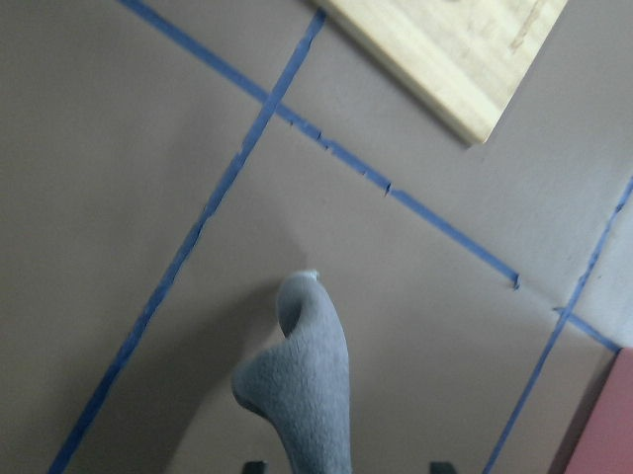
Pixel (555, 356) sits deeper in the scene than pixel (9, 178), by 0.205 m.
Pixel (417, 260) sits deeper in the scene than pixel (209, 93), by 0.084 m.
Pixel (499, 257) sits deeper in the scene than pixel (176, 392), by 0.104 m.
